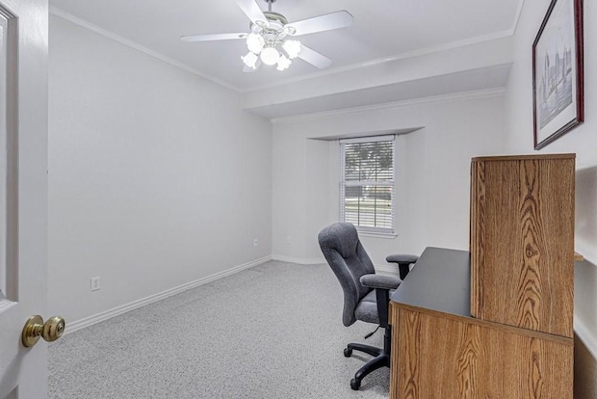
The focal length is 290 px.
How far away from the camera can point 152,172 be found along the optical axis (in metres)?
3.03

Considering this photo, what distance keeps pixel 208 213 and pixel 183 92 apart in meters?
1.47

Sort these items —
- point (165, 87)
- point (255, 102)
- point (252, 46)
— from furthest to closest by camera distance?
point (255, 102)
point (165, 87)
point (252, 46)

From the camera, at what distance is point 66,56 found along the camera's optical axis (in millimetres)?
2336

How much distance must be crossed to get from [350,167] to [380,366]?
3.22m

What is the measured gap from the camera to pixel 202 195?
3.60 meters

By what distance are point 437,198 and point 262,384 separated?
2966 mm

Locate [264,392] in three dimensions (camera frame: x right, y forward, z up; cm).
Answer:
(-20, 172, -114)

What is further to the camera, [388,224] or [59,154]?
[388,224]

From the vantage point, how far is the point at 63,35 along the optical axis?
2307 millimetres

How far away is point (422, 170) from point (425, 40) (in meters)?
1.61

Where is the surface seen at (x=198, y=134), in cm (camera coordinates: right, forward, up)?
(-122, 353, 80)

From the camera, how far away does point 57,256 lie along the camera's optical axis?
2.32 m

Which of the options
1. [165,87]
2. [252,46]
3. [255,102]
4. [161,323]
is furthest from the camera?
[255,102]

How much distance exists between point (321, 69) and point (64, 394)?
360cm

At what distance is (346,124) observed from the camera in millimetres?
4239

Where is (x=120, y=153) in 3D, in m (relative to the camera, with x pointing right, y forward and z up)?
(-1.69, 2.74, 0.44)

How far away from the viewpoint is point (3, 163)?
23.3 inches

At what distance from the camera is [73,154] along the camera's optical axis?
2392 mm

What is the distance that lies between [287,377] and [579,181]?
1812 millimetres

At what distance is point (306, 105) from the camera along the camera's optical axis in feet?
13.0

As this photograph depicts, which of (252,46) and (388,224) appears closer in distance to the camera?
(252,46)

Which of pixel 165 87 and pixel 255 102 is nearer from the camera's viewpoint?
pixel 165 87
